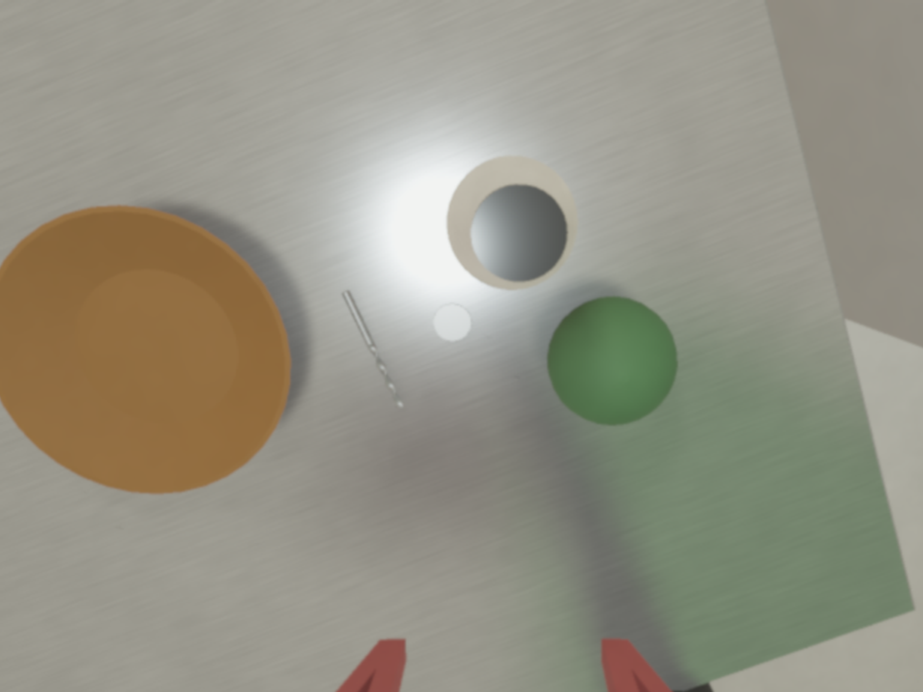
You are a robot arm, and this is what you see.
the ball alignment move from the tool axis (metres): right by 0.051, up by 0.018
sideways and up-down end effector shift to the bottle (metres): right by 0.002, up by 0.076
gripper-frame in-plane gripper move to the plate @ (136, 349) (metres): left by 0.200, up by 0.015
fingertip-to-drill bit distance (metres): 0.270
